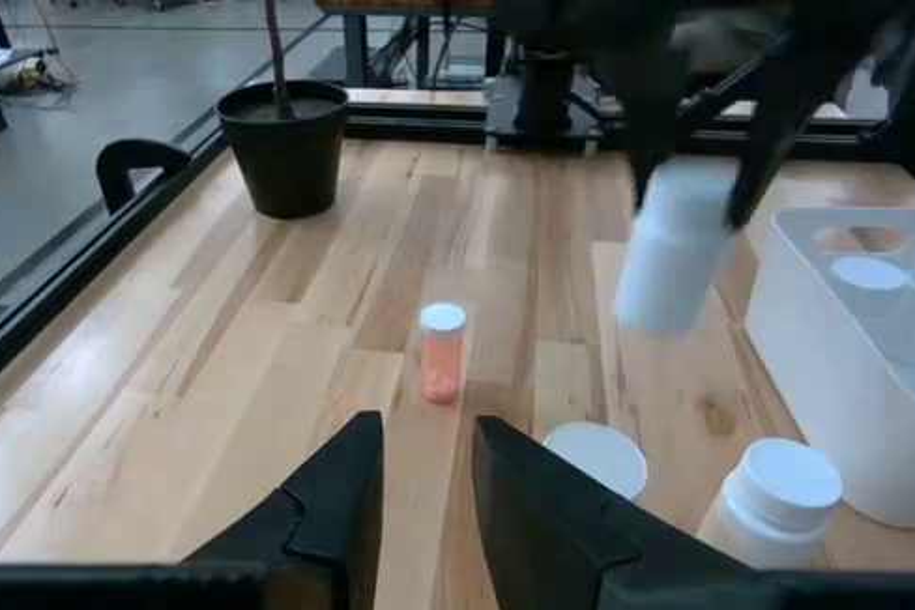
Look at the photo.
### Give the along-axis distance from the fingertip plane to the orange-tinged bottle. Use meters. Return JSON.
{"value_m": 0.233}

